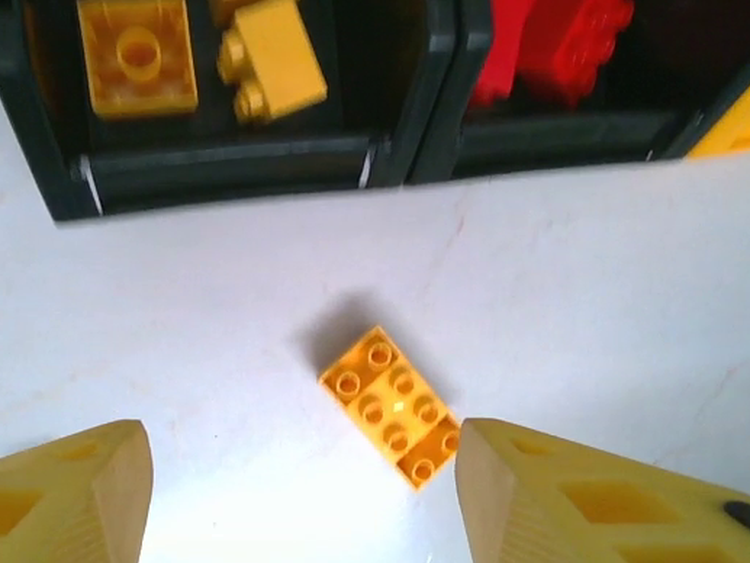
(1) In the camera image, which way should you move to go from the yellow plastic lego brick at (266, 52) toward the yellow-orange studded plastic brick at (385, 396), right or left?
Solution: right
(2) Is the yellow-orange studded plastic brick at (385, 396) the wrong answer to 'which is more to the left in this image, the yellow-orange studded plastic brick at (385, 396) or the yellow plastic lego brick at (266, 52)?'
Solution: yes
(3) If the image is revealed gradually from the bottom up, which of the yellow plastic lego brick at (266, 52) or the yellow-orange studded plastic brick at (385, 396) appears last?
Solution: the yellow plastic lego brick
